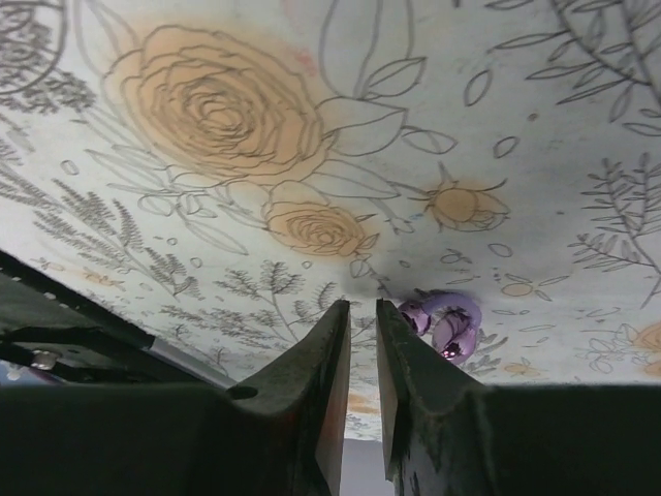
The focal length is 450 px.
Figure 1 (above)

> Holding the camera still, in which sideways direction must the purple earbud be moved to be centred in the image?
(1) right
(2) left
2
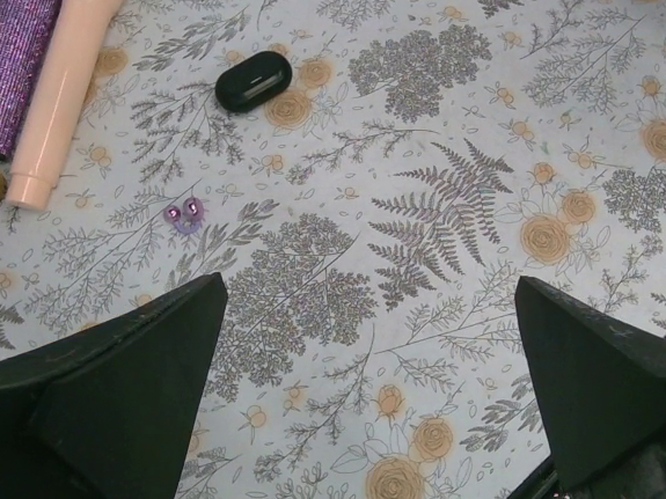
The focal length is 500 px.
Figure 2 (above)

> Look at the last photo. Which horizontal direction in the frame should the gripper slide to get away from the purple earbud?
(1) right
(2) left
1
